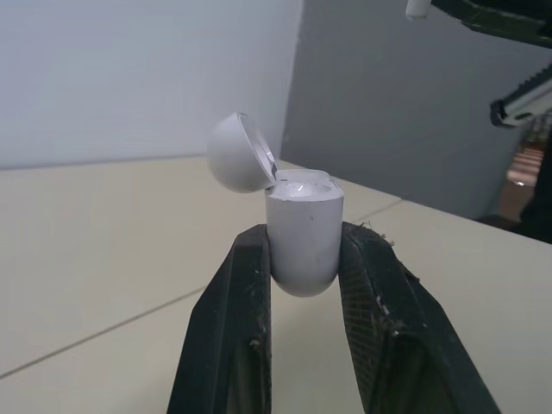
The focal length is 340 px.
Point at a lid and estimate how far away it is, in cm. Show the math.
Position in the image: (240, 159)
Edge pixels: (220, 123), (257, 190)
Apparent span = √((257 - 220)² + (190 - 123)²) = 77 px
Physical span ≈ 2.0 cm
Depth = focal length · physical span / apparent span = 340 · 2.0 / 77 = 8.8 cm
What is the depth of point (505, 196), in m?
0.838
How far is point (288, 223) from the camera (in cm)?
8.2
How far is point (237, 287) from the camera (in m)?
0.066
